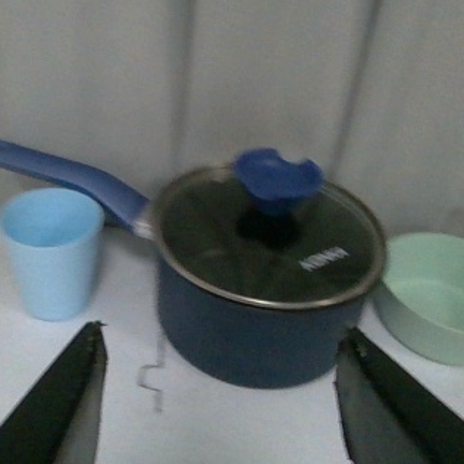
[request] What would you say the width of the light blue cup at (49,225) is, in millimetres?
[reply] 65
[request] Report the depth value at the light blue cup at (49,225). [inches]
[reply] 19
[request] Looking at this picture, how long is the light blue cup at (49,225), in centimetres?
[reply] 11
